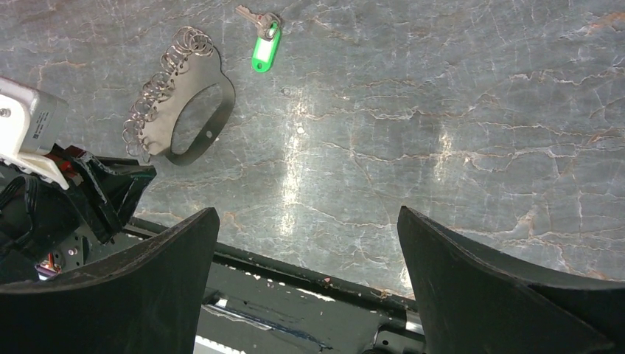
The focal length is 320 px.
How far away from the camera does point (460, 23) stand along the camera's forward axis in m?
0.26

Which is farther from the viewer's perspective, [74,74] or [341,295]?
[74,74]

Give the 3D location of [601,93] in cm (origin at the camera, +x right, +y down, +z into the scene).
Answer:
(22.5, -6.5, 24.4)

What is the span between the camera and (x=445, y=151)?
28.5 cm

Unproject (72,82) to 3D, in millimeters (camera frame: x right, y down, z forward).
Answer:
(-300, -119, 395)

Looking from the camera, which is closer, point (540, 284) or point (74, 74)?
point (540, 284)

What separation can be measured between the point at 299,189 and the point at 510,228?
0.659ft

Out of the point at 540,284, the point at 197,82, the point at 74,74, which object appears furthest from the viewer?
the point at 74,74

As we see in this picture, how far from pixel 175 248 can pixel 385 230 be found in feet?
0.81

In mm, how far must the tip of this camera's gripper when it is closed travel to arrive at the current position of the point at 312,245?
203

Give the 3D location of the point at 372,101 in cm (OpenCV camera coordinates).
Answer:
(5.7, -7.1, 29.5)

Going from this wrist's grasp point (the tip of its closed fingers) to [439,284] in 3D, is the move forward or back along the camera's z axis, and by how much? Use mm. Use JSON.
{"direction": "back", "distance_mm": 48}

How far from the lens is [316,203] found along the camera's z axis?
0.33 m

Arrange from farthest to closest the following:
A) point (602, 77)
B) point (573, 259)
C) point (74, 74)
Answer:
point (74, 74), point (573, 259), point (602, 77)

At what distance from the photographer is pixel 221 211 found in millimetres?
370

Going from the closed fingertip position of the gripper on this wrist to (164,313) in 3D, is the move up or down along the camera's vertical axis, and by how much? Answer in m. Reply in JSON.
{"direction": "down", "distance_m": 0.023}

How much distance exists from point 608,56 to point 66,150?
1.381 ft

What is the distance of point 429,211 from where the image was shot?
30.1cm

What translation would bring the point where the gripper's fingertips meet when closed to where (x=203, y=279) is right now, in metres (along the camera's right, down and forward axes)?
(-0.041, 0.023, -0.023)

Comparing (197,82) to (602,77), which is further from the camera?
(197,82)

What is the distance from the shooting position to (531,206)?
0.900 ft

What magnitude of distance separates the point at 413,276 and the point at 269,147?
0.24 m

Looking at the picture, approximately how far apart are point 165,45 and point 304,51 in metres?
0.16

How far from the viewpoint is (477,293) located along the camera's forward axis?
0.08 metres

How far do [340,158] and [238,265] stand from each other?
0.18 metres

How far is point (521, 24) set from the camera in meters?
0.25

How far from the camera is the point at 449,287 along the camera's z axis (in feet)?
0.31
